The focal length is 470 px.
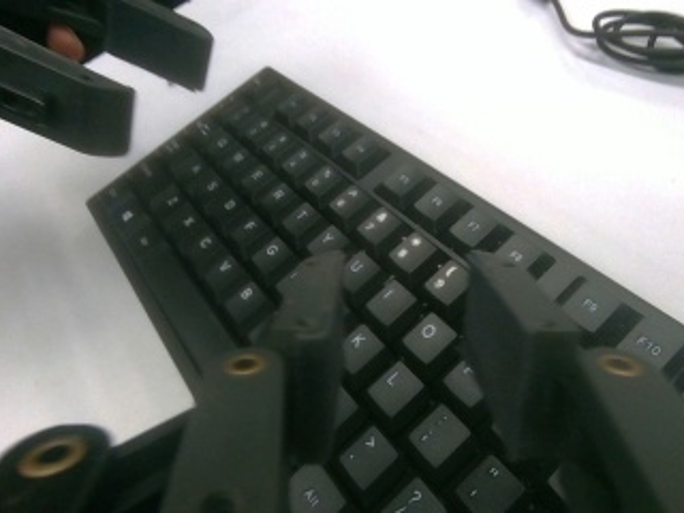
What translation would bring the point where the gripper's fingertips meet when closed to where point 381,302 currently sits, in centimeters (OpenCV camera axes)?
(-0.1, 0.9, 4.8)

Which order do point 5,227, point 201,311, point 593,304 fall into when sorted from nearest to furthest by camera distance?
point 593,304, point 201,311, point 5,227

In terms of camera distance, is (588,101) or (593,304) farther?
(588,101)

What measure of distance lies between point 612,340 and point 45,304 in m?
0.252

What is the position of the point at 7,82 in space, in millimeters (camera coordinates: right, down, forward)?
(-91, -48, 131)

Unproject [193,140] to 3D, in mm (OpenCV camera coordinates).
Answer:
(-79, -63, 254)

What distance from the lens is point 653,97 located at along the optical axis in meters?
0.205

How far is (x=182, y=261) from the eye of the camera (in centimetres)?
20.9

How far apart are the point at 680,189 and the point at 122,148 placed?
20.2cm

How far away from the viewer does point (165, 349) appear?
7.99 inches

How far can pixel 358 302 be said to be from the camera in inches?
6.57

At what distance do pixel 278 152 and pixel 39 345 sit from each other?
0.476 feet

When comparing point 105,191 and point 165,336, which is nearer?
point 165,336

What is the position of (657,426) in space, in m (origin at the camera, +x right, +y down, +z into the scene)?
(0.037, 0.020, 0.052)

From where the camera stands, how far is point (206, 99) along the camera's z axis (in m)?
0.308

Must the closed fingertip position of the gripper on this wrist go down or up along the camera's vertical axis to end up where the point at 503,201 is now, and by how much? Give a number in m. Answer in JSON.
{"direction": "up", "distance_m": 0.030}

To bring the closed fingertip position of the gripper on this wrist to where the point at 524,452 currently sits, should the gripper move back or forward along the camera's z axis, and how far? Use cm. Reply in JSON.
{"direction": "back", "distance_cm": 3.9}

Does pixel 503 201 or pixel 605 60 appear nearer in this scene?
pixel 503 201

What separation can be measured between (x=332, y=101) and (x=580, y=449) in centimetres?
24.2

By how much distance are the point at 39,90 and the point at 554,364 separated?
14.5cm

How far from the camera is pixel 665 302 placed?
154 mm

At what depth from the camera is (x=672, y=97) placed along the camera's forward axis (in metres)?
0.202

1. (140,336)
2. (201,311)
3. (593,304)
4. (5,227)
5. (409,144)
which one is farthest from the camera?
(5,227)

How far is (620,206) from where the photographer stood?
0.179 m

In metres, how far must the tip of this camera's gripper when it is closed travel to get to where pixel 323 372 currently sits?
0.044

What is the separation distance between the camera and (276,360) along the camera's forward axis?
71mm

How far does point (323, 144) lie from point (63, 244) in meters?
0.159
